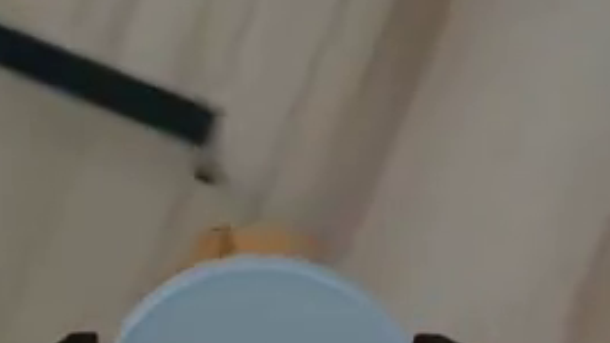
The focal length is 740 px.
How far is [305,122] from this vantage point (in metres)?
0.369

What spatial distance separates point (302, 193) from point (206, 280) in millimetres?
273

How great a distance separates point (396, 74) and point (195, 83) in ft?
0.321

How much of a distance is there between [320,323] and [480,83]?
302 mm

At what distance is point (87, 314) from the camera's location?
209mm

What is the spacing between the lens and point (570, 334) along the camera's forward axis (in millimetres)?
372

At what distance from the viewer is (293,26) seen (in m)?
0.372

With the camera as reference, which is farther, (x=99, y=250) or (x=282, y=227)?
(x=282, y=227)

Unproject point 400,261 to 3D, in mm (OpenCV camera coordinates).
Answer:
(45, 45, 368)

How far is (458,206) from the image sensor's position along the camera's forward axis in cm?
37.3

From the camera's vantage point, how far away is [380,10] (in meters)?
0.377

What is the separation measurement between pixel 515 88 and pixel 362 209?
0.309 ft

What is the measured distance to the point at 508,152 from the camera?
377 mm

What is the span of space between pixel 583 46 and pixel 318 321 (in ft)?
1.077

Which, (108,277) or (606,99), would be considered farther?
(606,99)

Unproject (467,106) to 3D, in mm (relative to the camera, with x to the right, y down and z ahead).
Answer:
(77, -30, 377)

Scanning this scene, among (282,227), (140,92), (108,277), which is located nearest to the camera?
(140,92)

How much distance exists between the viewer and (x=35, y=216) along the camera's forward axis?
0.210 m

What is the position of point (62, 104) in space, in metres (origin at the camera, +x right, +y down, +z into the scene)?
(-0.071, -0.020, 0.213)

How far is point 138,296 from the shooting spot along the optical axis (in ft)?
0.694

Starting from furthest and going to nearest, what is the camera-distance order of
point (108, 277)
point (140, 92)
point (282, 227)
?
point (282, 227) > point (108, 277) > point (140, 92)

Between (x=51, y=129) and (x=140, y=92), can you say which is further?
(x=51, y=129)

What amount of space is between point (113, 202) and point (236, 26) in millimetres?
177
